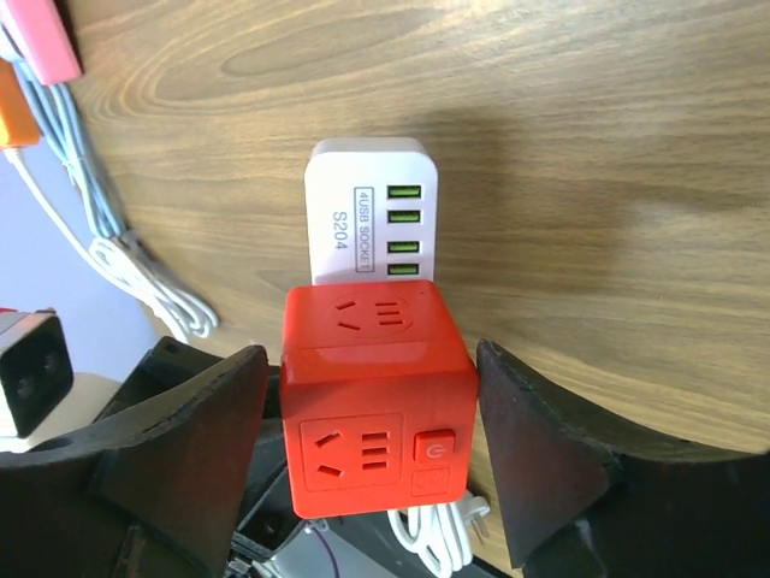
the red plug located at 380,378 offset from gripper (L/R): 0.3 cm right
